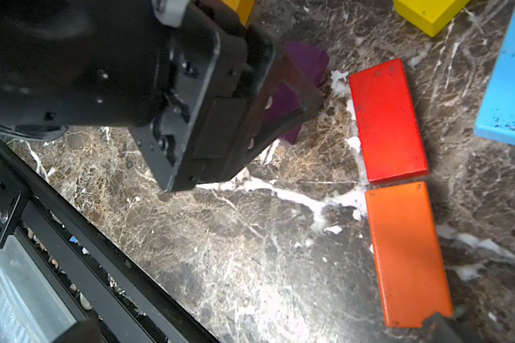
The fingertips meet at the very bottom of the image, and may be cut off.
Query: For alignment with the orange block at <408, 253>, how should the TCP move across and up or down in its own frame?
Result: 2.7 inches to the right, 0.9 inches down
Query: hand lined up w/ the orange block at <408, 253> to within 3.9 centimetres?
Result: no
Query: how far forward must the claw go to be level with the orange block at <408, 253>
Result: 2.2 inches
